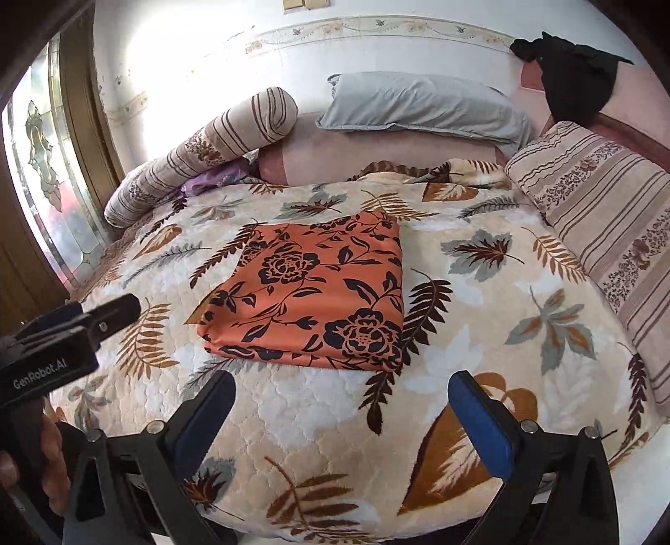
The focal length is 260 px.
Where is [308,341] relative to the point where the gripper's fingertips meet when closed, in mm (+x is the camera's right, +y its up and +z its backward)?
(-32, -9, -122)

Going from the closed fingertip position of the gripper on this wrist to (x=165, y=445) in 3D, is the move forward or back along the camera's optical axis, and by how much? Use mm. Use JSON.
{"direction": "back", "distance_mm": 73}

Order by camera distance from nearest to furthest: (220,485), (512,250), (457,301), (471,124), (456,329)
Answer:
(220,485) → (456,329) → (457,301) → (512,250) → (471,124)

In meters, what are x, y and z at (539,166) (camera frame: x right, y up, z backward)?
(0.505, 0.326, -0.440)

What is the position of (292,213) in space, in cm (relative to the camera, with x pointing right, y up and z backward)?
(-10.6, 18.4, -55.0)

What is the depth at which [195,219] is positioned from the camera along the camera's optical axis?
606 millimetres

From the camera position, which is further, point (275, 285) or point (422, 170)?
point (422, 170)

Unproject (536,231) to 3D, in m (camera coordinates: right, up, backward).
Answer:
(0.411, 0.134, -0.411)

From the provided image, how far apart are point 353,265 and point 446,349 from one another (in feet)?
0.507

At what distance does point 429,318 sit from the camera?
12.19 inches

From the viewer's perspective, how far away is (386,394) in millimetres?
240

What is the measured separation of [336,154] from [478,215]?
16.09 inches

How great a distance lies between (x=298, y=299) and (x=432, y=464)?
0.224m

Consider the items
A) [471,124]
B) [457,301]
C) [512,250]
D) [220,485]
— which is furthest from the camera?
[471,124]

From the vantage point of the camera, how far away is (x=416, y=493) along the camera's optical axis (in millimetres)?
170

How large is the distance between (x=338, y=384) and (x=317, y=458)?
0.081 m

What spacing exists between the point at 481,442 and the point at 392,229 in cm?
35.8

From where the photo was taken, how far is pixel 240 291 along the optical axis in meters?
0.312

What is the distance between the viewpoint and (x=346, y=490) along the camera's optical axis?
18.1 cm

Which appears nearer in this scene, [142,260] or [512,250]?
[512,250]

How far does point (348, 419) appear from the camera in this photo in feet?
0.740

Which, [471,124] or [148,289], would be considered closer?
[148,289]

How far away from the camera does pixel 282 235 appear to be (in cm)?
40.2

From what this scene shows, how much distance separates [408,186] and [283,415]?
55.7 cm

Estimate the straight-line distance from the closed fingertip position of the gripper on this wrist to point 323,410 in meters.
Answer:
0.131

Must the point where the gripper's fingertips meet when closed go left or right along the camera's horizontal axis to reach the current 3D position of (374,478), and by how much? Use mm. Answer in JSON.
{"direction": "right", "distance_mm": 30}

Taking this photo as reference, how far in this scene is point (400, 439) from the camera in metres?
0.206
